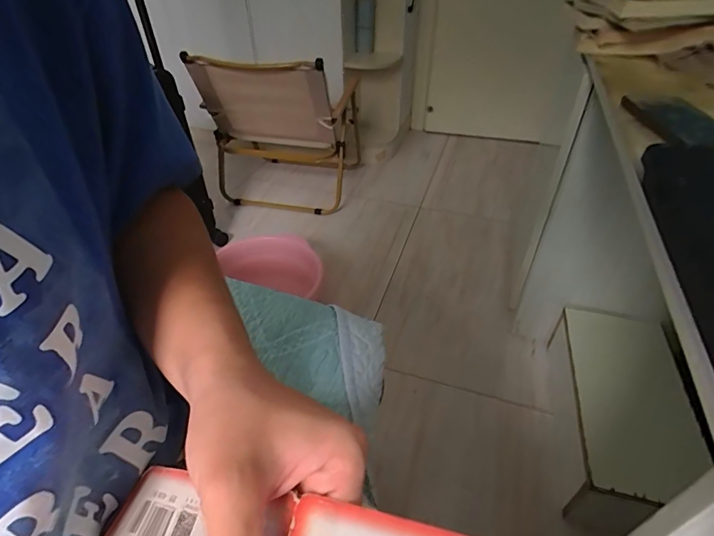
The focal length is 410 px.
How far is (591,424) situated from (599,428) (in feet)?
0.063

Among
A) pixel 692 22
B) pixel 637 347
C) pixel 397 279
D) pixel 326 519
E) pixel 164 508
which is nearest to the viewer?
pixel 326 519

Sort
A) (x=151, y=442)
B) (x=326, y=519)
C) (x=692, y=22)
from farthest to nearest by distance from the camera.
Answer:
1. (x=692, y=22)
2. (x=151, y=442)
3. (x=326, y=519)

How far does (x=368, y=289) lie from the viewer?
1.477 meters

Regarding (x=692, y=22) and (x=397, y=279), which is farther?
(x=397, y=279)

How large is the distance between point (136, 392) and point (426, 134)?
7.469 feet

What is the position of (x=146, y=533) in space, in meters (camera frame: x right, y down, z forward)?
(-0.119, 0.151, 0.233)

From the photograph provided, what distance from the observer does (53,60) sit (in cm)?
19.2

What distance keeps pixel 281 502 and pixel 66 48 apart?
23.5 cm

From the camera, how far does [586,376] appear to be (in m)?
1.039

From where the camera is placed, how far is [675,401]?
36.41 inches

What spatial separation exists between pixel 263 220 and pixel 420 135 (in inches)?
45.65

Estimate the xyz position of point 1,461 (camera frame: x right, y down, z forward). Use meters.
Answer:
(-0.159, 0.086, 0.184)

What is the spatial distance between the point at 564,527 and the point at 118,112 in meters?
0.992

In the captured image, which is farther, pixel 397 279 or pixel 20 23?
pixel 397 279

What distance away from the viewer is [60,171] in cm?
20.3

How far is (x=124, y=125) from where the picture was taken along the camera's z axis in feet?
0.809

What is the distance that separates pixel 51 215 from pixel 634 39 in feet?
2.821

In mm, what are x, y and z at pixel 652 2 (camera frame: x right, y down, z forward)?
(467, -420, 650)

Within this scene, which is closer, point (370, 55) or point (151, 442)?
point (151, 442)

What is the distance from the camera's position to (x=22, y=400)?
0.182 m

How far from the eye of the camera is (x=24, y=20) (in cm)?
17.8

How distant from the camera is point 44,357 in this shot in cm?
18.8
